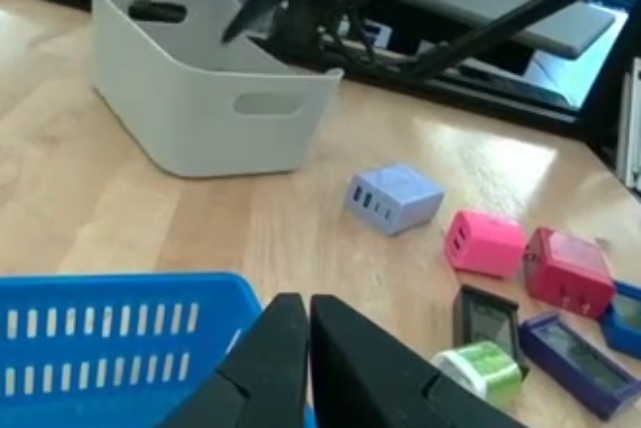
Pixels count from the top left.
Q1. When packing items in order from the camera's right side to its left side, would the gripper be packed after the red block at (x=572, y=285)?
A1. Yes

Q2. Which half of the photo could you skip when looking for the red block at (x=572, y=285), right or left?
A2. Left

